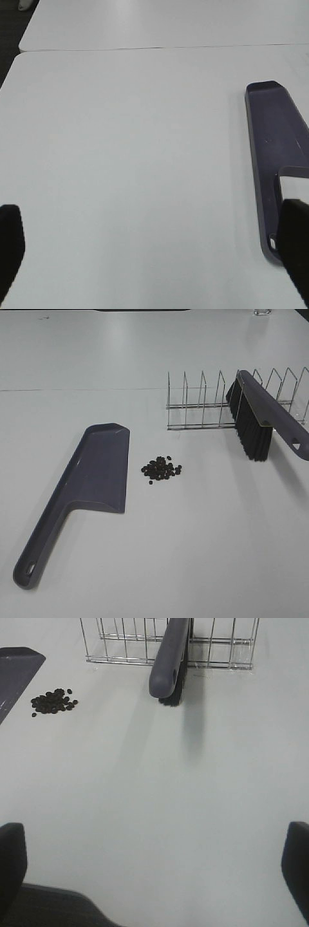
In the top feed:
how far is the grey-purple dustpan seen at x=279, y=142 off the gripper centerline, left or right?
Right by 20.8 cm
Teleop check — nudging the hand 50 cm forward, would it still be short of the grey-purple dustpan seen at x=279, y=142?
No
